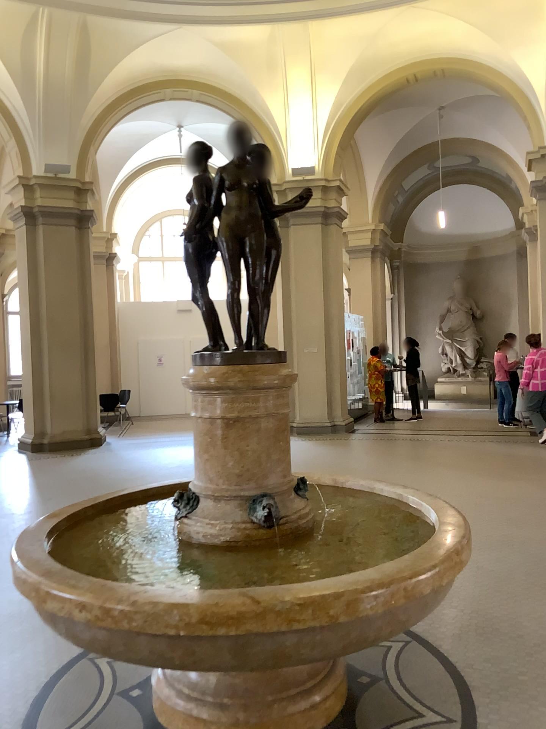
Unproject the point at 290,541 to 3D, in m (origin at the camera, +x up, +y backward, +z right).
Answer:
(-0.76, -2.59, 0.07)

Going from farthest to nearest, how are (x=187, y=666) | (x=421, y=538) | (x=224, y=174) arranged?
1. (x=224, y=174)
2. (x=421, y=538)
3. (x=187, y=666)

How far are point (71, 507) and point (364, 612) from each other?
5.53 ft

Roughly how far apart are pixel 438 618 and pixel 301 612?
6.07ft

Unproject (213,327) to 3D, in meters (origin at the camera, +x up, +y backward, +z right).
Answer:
(0.15, -2.67, -0.27)

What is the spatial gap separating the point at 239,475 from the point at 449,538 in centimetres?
88

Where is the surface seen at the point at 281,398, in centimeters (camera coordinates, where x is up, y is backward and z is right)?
(-16, -266, 3)

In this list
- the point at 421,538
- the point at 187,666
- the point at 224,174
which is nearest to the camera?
the point at 187,666

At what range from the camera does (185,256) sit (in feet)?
8.74

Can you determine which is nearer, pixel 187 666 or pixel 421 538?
pixel 187 666

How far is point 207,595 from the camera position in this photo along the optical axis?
1873 millimetres

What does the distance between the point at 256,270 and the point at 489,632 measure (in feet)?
7.50

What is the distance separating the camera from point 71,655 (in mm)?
3148

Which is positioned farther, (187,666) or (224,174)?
(224,174)

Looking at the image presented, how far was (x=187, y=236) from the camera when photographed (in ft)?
8.79

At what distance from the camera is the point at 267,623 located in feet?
6.03

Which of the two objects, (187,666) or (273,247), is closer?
(187,666)

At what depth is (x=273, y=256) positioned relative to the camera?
2770mm

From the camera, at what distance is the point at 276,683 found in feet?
8.11

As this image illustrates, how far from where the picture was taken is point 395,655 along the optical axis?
293 cm

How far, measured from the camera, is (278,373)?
2625mm

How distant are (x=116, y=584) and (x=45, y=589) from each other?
0.94 ft

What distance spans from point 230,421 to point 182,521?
48cm
